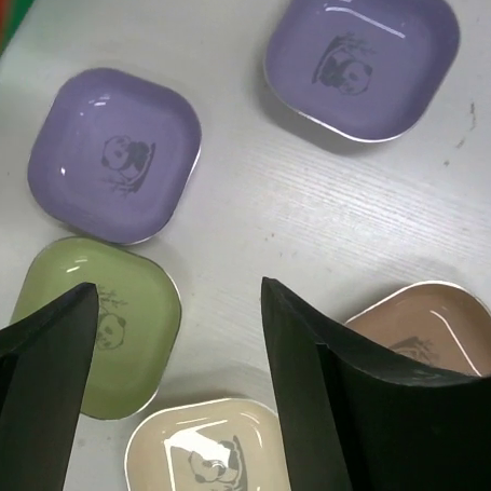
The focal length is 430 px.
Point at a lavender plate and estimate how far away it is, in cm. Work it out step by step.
Location: (363, 45)
Edges: (286, 13), (437, 88)
Size in pixels = √((437 - 286)² + (88 - 13)²) = 169 px
Actual size ≈ 14.2 cm
Distance = focal length · actual size / size in pixels = 430 · 14.2 / 169 = 36.1 cm
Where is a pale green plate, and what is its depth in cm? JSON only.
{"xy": [140, 312], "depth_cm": 39.2}
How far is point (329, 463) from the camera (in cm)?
7.6
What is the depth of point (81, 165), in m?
0.407
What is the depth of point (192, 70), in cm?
40.4
